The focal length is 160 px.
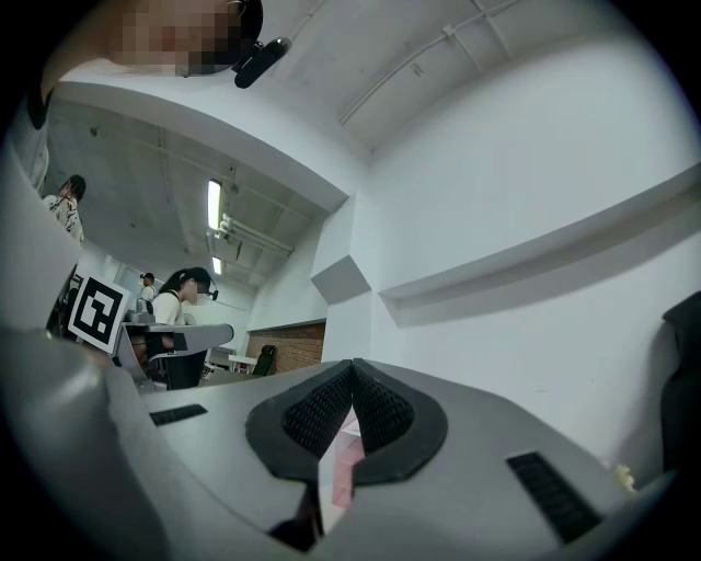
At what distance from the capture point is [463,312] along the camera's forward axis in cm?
58.6

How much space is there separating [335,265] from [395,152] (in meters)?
1.11

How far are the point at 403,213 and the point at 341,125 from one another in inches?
53.75

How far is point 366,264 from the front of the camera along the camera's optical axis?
808 millimetres

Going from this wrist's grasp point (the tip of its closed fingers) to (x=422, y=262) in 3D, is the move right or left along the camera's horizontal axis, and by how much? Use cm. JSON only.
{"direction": "right", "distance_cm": 29.2}

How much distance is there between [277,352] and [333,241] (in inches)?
81.54

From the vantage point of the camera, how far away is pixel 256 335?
13.152 ft

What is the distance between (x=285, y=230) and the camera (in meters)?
2.87

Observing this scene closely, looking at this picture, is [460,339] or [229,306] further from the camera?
[229,306]

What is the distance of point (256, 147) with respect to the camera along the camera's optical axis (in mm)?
739

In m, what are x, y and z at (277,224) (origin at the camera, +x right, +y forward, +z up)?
(-1.329, 2.729, 0.979)

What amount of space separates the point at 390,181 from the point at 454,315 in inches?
37.74

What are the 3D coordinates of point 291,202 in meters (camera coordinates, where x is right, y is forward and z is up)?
(-0.912, 2.294, 1.163)

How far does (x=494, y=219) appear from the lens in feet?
1.46

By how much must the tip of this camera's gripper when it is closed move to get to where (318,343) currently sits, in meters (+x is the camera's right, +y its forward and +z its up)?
(-0.297, 1.301, -0.525)

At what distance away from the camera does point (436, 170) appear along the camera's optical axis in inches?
29.00

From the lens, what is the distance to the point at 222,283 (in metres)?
5.16

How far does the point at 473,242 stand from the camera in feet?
1.61

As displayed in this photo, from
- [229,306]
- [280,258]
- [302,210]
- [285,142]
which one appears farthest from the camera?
[229,306]

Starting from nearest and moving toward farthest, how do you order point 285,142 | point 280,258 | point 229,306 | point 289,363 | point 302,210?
point 285,142 → point 289,363 → point 302,210 → point 280,258 → point 229,306

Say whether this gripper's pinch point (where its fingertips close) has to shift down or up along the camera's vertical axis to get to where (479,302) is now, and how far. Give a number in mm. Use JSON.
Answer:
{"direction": "down", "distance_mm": 40}

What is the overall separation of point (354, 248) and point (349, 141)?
130.9cm

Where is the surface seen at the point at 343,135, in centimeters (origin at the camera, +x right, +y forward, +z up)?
(-8.5, 130.4, 138.9)

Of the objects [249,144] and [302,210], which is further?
[302,210]

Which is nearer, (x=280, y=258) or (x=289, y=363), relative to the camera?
(x=289, y=363)

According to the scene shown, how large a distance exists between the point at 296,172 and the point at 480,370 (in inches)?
53.37

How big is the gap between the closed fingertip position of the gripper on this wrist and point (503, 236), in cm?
60.4
